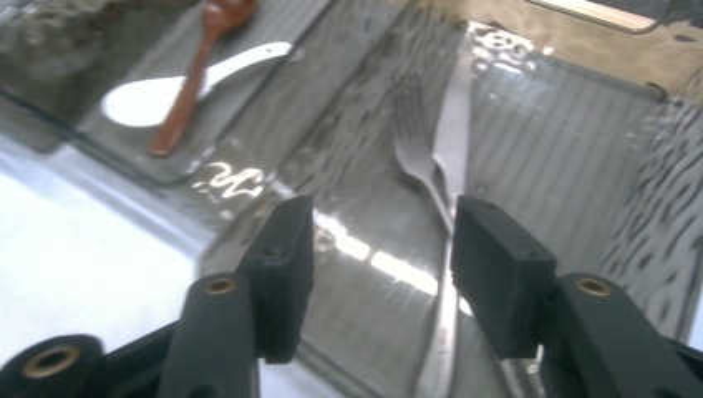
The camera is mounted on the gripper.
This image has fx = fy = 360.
Give me the depth of the silver fork at pixel 420,166. Round it. Answer in a sentence. Answer: The camera is 23 cm from the silver fork at pixel 420,166.
Tell me the distance between the camera and pixel 388,130. Round it. Tell me briefly. Answer: About 24 cm.
Depth to pixel 48,22, please. Round it. Tell me briefly. Answer: Roughly 22 cm from the viewpoint.
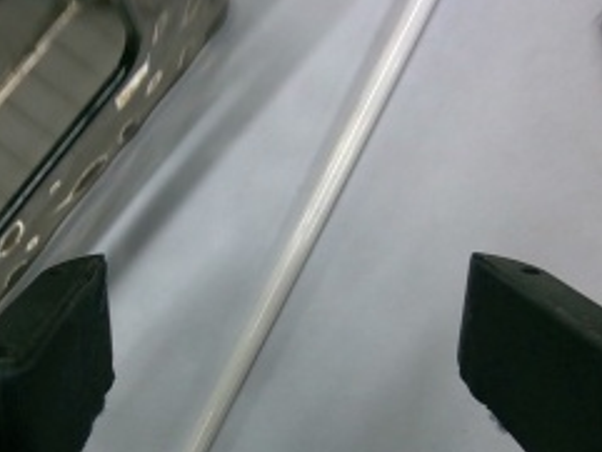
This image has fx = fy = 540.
Give me the depth of the white chopstick at pixel 313,213. Round it. Answer in a sentence. Answer: The camera is 15 cm from the white chopstick at pixel 313,213.
Tell me the distance between the camera and pixel 378,278. Round it. Tell me briefly. Answer: About 14 cm.
Depth to pixel 380,328, please. Round it. Tell me briefly. Answer: Roughly 14 cm from the viewpoint.
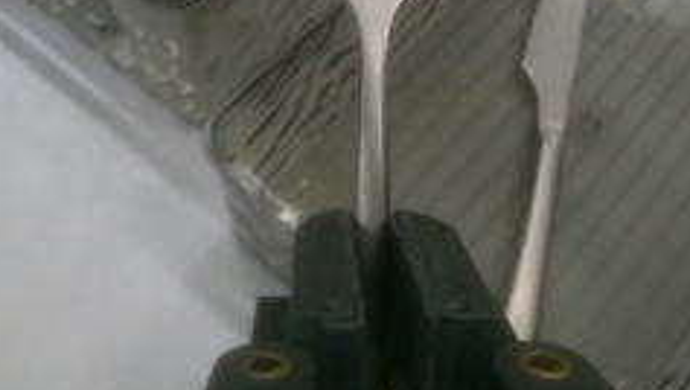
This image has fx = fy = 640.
Give me the depth of pixel 589,339. Round it. Answer in a sentence. Answer: The camera is 23 cm from pixel 589,339.
Tell me the distance between the camera and pixel 173,318. Round it. Tell me briefly. Answer: About 22 cm.
Depth to pixel 74,333, please. Round it. Tell me briefly. Answer: Roughly 21 cm from the viewpoint.
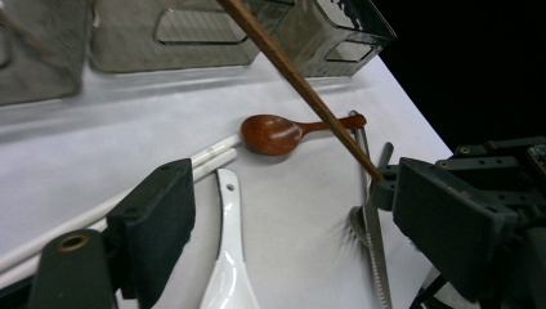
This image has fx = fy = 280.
Give me the depth of the white spoon at pixel 227,256. Round it. Answer in a sentence. Answer: The camera is 17 cm from the white spoon at pixel 227,256.
Tell me the distance between the camera and pixel 43,187. Round it. Tell me briefly. Answer: About 15 cm.
Depth to pixel 104,144, please. Round it. Tell me briefly. Answer: Roughly 18 cm from the viewpoint.
